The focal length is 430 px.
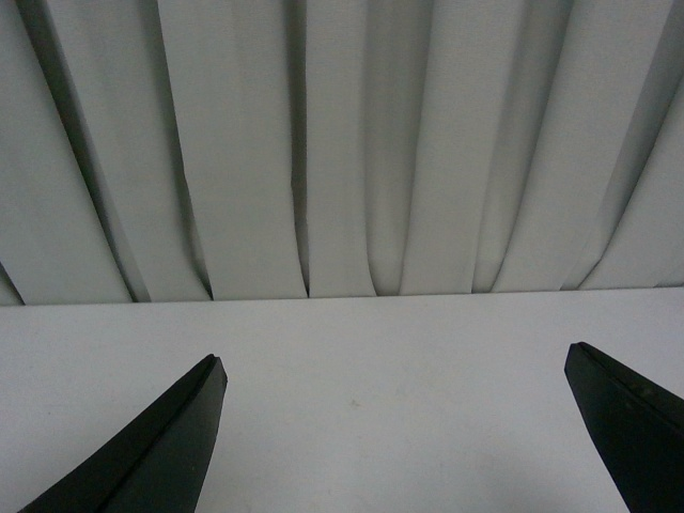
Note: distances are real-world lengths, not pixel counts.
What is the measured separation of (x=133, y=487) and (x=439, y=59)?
414 mm

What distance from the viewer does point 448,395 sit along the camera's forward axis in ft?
1.401

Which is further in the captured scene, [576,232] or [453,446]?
[576,232]

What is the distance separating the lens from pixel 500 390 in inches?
17.04

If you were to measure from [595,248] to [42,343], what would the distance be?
0.699m

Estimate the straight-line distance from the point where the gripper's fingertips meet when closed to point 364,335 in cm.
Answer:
41.5

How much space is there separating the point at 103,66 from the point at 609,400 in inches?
18.54

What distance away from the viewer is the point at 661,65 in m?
0.423

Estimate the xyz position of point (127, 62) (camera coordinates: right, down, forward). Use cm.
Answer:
(-20.3, -18.8, 39.8)

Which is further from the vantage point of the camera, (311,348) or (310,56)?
(311,348)

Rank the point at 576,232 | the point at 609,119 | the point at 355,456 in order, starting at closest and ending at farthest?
the point at 355,456 → the point at 609,119 → the point at 576,232

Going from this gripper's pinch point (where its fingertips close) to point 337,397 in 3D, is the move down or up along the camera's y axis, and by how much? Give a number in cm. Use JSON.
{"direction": "down", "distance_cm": 11.4}

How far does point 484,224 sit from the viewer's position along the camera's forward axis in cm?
52.5

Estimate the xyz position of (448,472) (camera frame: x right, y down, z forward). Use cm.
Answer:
(8.9, 17.7, 35.4)

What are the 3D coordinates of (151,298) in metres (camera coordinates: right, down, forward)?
(-0.257, 0.050, 0.569)

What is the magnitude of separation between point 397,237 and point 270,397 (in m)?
0.239

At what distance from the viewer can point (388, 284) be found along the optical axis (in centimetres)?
57.0

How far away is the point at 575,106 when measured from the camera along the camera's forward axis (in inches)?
16.79

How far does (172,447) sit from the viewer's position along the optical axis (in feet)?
0.250

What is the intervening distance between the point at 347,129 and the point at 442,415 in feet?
0.959

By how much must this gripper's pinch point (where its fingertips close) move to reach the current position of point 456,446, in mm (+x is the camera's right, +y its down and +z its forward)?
(94, 142, 276)

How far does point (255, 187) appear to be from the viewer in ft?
1.513

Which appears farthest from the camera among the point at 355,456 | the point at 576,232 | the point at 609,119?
the point at 576,232

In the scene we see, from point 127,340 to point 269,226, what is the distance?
0.218 m

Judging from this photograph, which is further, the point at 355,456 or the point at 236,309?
the point at 236,309

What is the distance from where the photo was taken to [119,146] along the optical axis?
17.34 inches

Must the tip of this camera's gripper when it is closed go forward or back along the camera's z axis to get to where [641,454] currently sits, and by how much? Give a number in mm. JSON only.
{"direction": "back", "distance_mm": 23}
